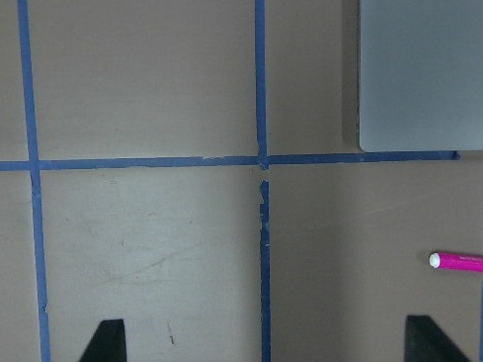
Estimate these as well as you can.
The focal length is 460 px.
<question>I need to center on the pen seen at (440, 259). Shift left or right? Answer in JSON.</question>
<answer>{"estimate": "right"}</answer>
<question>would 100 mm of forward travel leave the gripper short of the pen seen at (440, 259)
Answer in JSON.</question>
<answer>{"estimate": true}</answer>
